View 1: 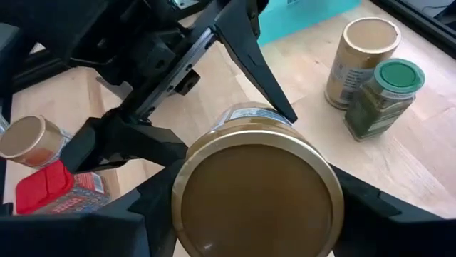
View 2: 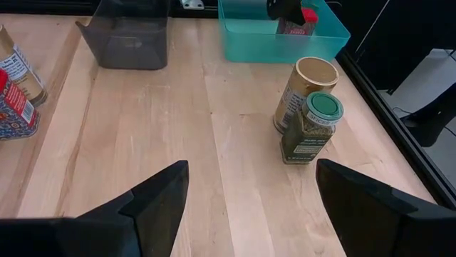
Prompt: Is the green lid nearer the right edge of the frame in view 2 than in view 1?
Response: No

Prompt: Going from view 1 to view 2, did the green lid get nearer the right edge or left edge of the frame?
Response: Left edge

